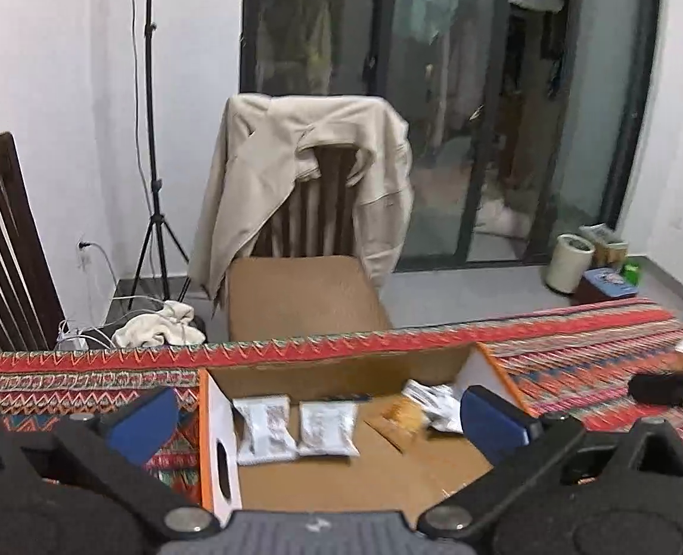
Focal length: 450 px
Prompt: Which is the closer of the two, the light stand at [151, 122] or the point at [409, 26]?
Response: light stand at [151, 122]

Prompt: How far away from the viewer does the open cardboard box at [353, 474] sit? [millimetres]
Response: 420

Prompt: what is distance of the chair at [306, 289] to the camera
[millimetres]
Response: 1121

Prompt: Compare the depth of the beige jacket at [264, 182] and the tabletop at [26, 390]; which is closer to the camera?
Response: tabletop

Prompt: depth of the point at [236, 474]
[millimetres]
Response: 400

